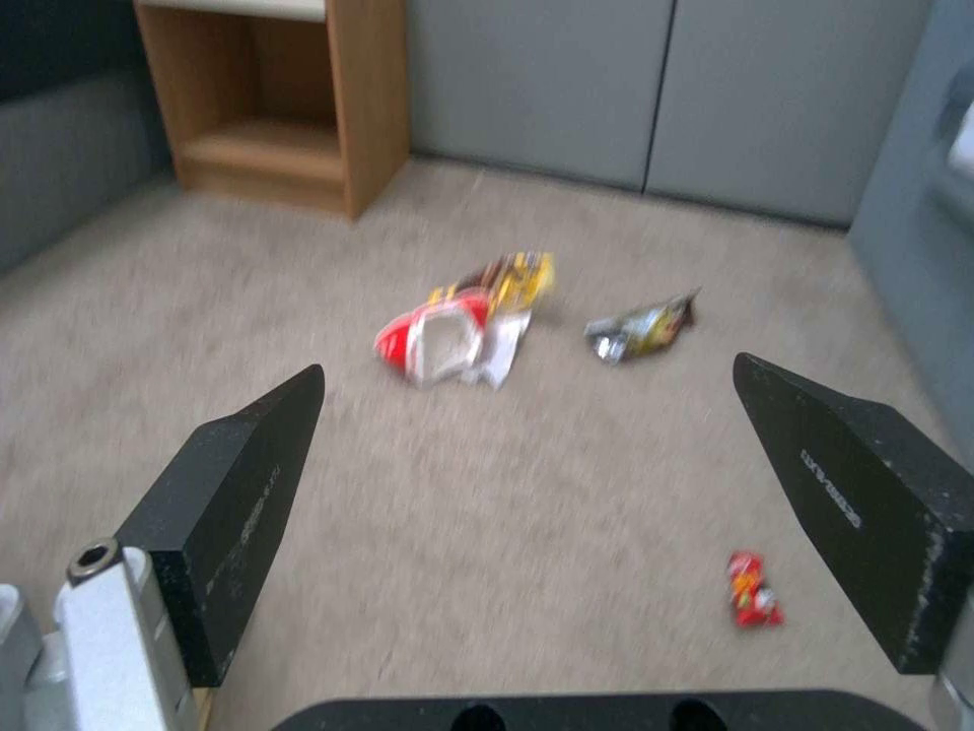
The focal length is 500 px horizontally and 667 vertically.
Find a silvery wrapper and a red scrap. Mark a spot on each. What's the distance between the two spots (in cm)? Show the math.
Silvery wrapper: pixel (638, 328), depth ~ 68.7 cm
Red scrap: pixel (750, 588), depth ~ 44.1 cm
Gap in the image plane ~ 19.1 cm
Depth gap = 68.7 - 44.1 = 24.6 cm
Straight-line distance = sqrt(gap in the image plane**2 + depth gap**2) = sqrt(19.1**2 + 24.6**2) = 31.1 cm
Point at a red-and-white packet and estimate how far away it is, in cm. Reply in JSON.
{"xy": [436, 341], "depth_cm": 62.9}
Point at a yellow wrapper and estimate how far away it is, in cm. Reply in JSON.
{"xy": [513, 275], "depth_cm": 69.5}
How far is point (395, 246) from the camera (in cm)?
85.3
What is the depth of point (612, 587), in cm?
44.0
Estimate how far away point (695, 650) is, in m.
0.406
